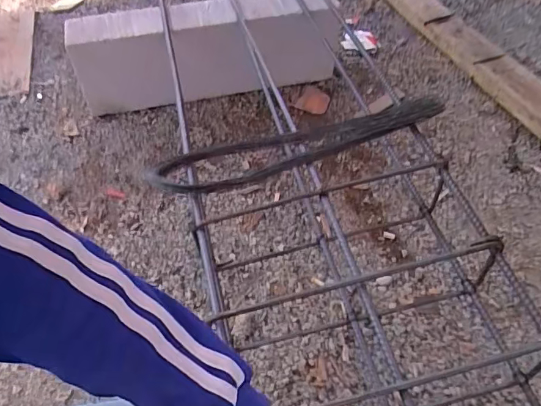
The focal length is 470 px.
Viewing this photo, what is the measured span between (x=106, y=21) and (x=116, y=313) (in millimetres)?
840

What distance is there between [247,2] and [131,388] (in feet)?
3.074

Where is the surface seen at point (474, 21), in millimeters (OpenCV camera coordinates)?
(595, -531, 1368)

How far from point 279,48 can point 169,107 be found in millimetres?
317

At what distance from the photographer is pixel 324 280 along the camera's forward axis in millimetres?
851

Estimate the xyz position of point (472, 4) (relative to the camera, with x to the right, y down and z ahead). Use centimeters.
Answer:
(61.8, -60.6, 143.2)

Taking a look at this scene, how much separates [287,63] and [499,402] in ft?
2.986

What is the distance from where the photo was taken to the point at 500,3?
1431 millimetres

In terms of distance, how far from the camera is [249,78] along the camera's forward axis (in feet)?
3.622

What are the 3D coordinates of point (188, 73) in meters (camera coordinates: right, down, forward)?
(-0.199, -0.315, 1.131)

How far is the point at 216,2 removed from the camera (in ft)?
3.327

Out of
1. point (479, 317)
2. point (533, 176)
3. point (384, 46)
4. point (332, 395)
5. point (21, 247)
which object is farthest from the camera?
point (384, 46)

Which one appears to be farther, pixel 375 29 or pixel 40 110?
pixel 375 29

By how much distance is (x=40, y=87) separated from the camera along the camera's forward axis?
3.747ft

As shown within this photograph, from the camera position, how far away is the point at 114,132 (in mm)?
1073

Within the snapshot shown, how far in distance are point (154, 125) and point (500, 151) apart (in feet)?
2.559

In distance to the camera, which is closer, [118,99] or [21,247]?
[21,247]

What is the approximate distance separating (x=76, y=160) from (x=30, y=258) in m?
0.801

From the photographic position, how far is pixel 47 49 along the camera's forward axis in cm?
126.3

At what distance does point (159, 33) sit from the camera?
3.113ft

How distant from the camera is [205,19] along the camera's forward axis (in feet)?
3.400

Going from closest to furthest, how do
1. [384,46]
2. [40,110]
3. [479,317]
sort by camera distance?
[479,317] < [40,110] < [384,46]

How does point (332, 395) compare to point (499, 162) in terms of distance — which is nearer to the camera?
point (332, 395)
